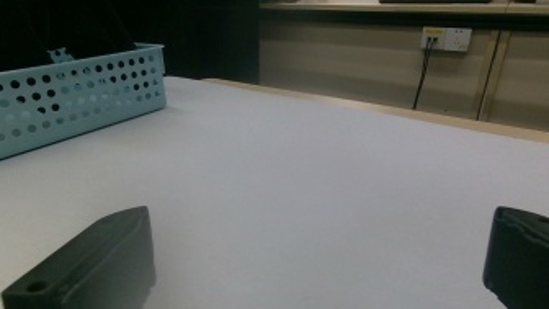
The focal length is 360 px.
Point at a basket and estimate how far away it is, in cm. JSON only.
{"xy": [13, 110], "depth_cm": 35.6}
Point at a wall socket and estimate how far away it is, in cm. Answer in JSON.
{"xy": [451, 36], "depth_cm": 127.9}
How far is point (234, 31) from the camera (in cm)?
129.6
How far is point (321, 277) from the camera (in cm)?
21.6
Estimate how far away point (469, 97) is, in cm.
135.9
